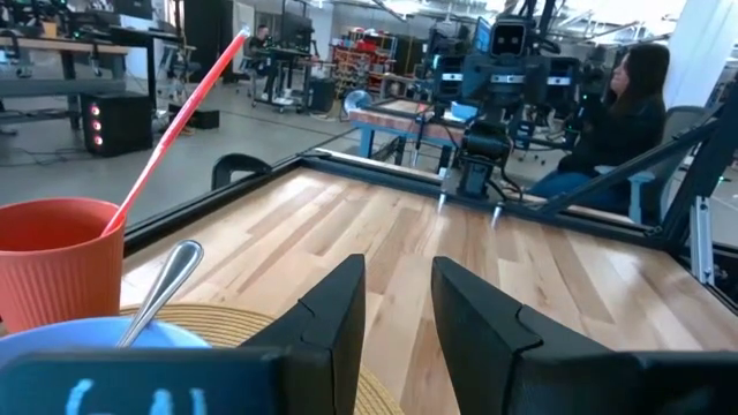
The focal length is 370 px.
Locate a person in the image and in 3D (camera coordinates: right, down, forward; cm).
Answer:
[624,115], at (120.6, -45.7, 176.6)

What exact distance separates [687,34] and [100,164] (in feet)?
16.001

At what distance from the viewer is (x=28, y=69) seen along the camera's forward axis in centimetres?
296.9

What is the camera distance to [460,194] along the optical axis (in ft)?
2.455

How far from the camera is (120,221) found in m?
0.260

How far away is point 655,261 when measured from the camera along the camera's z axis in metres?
0.638

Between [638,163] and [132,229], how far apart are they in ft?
2.643

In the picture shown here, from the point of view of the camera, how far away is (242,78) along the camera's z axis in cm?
503.0

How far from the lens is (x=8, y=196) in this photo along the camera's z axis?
242.2 cm

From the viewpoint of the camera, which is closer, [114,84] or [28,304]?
[28,304]

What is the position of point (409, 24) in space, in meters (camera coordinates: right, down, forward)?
(0.442, -2.170, 4.317)

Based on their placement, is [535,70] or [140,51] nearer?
[535,70]

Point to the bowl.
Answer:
(69,345)

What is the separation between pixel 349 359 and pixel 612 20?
4765 millimetres

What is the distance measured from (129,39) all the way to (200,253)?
13.933 ft

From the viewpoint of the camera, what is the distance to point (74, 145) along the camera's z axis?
348.5 centimetres

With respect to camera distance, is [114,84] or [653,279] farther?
[114,84]

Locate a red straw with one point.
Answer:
(179,121)

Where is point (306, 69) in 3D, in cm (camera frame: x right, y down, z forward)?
(-83.8, -181.0, 475.3)

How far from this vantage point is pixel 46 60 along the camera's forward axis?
3.164m
